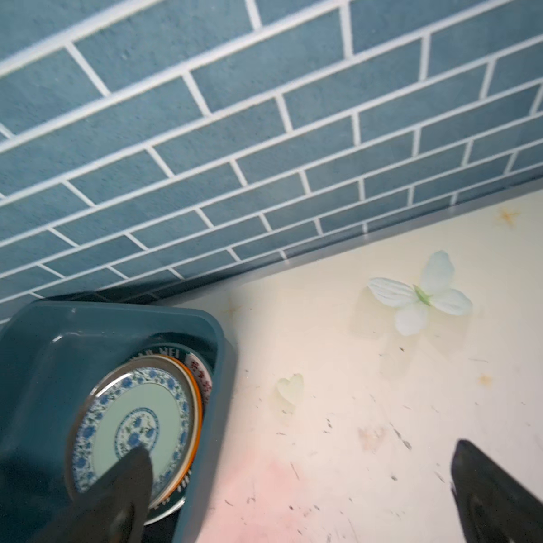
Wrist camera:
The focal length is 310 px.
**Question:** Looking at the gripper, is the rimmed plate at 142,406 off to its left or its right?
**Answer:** left

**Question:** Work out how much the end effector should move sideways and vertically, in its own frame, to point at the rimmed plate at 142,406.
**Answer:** left: 17.9 centimeters, down: 19.5 centimeters

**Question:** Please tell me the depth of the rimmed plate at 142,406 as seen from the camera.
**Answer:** 35.9 centimeters

